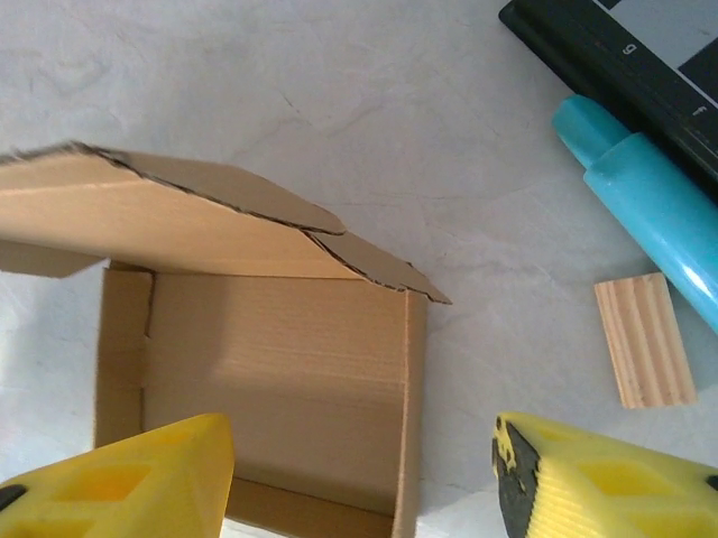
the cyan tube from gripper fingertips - 17.6 centimetres.
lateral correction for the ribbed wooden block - Right.
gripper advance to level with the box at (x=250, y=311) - 19.0 centimetres.
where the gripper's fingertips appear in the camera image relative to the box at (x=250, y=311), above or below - Below.
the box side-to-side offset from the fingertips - 7.3 centimetres to the left.
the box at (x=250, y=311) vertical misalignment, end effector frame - 8.5 centimetres down.
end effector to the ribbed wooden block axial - 9.7 centimetres.
